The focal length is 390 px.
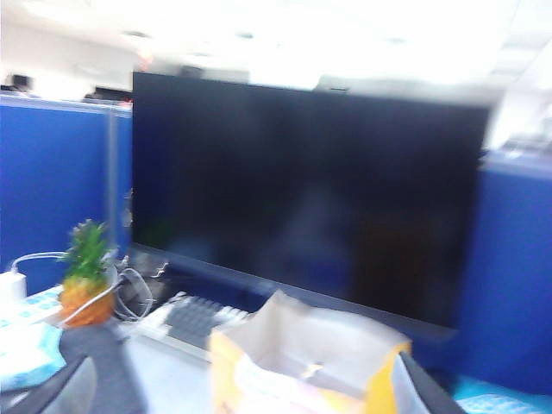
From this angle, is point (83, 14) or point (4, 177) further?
point (83, 14)

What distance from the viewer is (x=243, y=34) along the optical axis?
13.807ft

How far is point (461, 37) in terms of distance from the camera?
141.57 inches

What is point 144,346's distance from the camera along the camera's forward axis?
0.784 m

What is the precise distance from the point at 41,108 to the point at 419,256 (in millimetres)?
804

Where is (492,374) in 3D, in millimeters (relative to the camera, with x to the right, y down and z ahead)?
(371, 297, 691)

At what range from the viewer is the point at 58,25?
4262mm

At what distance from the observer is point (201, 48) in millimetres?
4316

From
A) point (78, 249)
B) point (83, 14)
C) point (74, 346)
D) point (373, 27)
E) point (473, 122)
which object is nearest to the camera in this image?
point (473, 122)

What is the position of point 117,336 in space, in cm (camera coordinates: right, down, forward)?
(-32.0, 25.7, 77.2)

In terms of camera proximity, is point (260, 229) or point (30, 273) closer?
point (260, 229)

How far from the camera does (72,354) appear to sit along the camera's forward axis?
2.295 ft

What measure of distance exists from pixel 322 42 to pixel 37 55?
3.036 m

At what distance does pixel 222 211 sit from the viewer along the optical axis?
2.329ft

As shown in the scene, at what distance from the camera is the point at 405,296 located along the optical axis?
23.78 inches

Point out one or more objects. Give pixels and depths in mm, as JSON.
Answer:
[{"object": "small pineapple", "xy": [84, 288], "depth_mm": 771}, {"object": "keyboard", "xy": [192, 320], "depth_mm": 808}, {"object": "yellow bag", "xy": [302, 363], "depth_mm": 413}, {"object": "big dark monitor", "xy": [302, 207], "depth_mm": 646}]

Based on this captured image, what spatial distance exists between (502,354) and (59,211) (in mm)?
955

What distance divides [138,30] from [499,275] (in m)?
4.665
